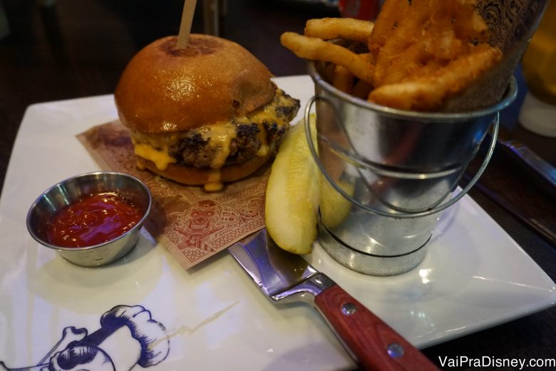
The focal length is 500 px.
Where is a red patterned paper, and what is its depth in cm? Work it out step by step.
Position in the image: (182, 203)
Opposite edges: (78, 138), (246, 236)
Size in pixels = sqrt((246 - 78)**2 + (236 - 138)**2) = 194 px
Actual size ~ 12.0 cm
Distance from the camera = focal length * actual size / size in pixels = 500 * 12.0 / 194 = 30.9 cm
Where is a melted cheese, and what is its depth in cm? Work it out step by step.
Position in the image: (214, 139)
Opposite edges: (137, 155), (289, 118)
Size in pixels = sqrt((289 - 137)**2 + (155 - 118)**2) = 156 px
Actual size ~ 9.9 cm
Distance from the camera = focal length * actual size / size in pixels = 500 * 9.9 / 156 = 31.7 cm
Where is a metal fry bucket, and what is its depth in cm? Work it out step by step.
Position in the image: (389, 175)
Opposite edges: (326, 250), (512, 79)
Size in pixels = sqrt((512 - 326)**2 + (250 - 79)**2) = 253 px
Actual size ~ 11.8 cm
Distance from the camera = focal length * actual size / size in pixels = 500 * 11.8 / 253 = 23.3 cm
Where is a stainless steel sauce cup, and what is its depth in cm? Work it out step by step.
Position in the image: (75, 194)
Opposite edges: (27, 224), (151, 202)
Size in pixels = sqrt((151 - 27)**2 + (224 - 202)**2) = 126 px
Actual size ~ 7.1 cm
Distance from the camera = focal length * actual size / size in pixels = 500 * 7.1 / 126 = 28.2 cm
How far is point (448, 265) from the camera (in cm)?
27.6
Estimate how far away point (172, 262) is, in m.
0.275
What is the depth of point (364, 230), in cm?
25.6
